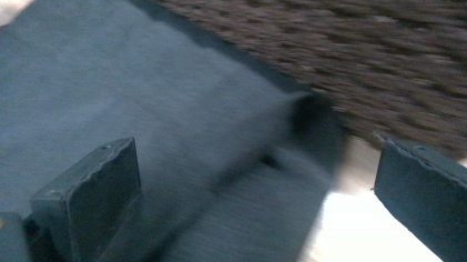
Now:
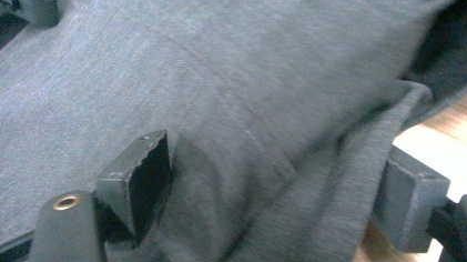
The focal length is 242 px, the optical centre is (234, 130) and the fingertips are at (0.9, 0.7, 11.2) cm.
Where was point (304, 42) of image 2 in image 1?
[223, 105]
